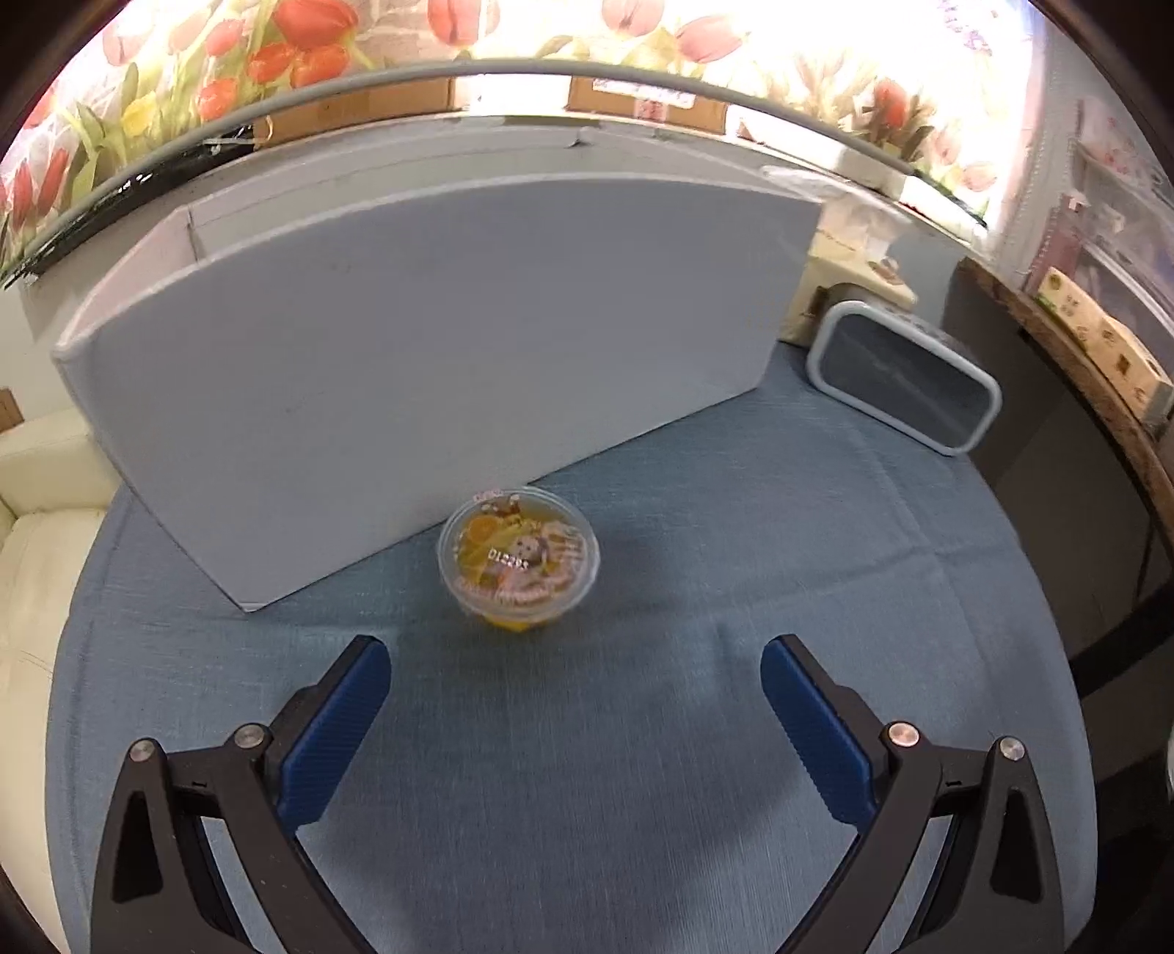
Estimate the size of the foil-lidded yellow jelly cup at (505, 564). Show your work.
Physical span ≈ 4.6 cm
Edge pixels: (457, 600), (578, 511)
Apparent span = √((578 - 457)² + (600 - 511)²) = 150 px
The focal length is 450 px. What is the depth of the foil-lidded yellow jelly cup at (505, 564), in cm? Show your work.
Distance from the camera = focal length · physical span / apparent span = 450 · 4.6 / 150 = 13.8 cm
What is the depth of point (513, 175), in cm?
25.3
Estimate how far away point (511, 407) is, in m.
0.15
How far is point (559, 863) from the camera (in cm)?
10.0
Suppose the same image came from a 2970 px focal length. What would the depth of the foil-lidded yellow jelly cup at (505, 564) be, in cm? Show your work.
Distance from the camera = focal length · physical span / apparent span = 2970 · 4.6 / 150 = 91.1 cm
